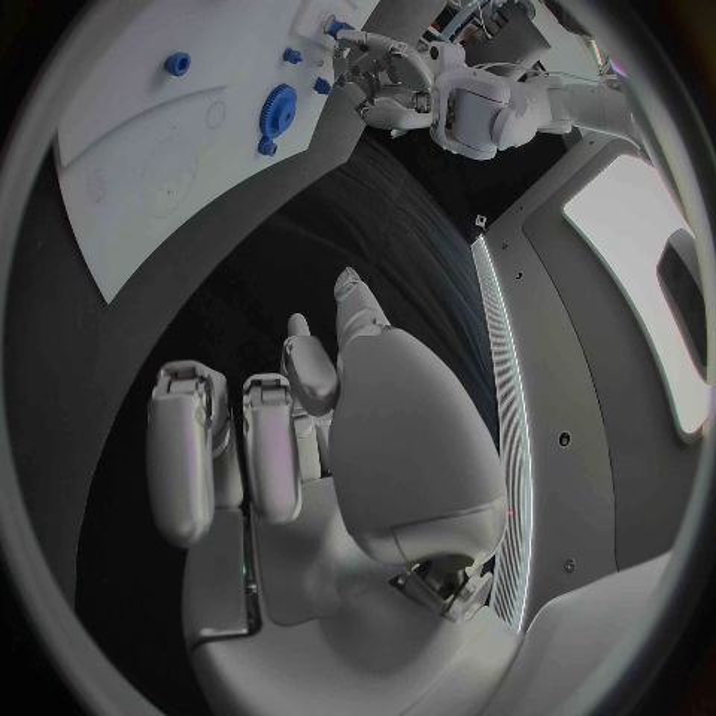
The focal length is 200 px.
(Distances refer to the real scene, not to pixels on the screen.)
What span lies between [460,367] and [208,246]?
4.026 ft

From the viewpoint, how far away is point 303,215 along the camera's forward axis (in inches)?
27.74

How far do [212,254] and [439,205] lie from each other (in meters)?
2.839

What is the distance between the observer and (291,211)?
67.4 cm

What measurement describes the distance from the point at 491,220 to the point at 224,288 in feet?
11.148

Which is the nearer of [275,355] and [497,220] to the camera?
[275,355]

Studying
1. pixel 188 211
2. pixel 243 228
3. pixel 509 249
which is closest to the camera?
pixel 188 211

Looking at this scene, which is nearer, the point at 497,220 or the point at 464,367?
the point at 464,367

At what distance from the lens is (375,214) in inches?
41.69

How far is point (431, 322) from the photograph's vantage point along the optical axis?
1.036 m

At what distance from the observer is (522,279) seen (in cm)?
152.3

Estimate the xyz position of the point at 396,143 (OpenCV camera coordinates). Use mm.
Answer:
(548, -2129, 1931)

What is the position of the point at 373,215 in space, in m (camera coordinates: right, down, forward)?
(0.124, -0.652, 1.041)

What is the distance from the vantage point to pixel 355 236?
0.861m

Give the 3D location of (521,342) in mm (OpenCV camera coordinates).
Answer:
(1407, -102, 1320)

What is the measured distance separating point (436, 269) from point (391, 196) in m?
0.563

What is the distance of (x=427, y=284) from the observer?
1156 millimetres

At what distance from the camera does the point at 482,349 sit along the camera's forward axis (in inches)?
56.81

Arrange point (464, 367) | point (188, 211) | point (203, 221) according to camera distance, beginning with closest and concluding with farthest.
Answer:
point (188, 211) → point (203, 221) → point (464, 367)

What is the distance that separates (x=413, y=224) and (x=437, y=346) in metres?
0.863

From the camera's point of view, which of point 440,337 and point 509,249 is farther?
point 509,249

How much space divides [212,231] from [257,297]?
296 millimetres

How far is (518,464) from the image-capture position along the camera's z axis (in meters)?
0.972
